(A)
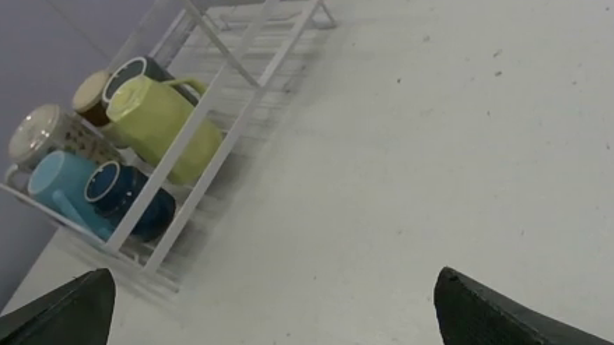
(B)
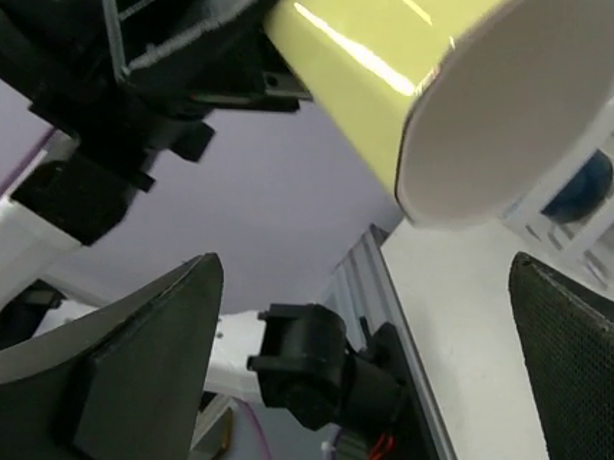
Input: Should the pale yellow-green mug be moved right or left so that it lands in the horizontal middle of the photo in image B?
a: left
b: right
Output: a: left
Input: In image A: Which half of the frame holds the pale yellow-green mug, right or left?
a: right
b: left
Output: b: left
